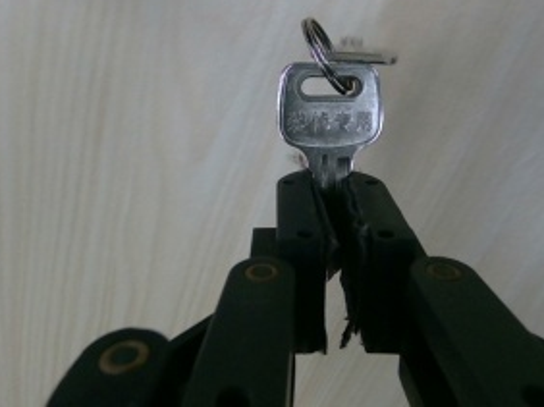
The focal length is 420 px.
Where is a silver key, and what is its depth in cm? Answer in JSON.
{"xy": [328, 122], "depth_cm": 8.9}
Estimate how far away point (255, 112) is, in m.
0.184
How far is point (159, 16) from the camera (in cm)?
17.8
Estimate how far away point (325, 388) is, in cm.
22.3
